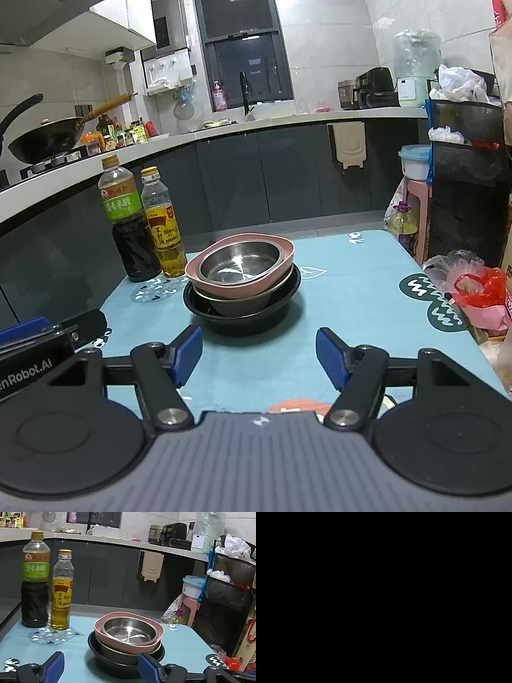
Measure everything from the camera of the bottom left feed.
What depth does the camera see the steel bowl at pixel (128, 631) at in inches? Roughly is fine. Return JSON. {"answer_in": 18}
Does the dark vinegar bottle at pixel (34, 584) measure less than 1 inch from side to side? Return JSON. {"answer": false}
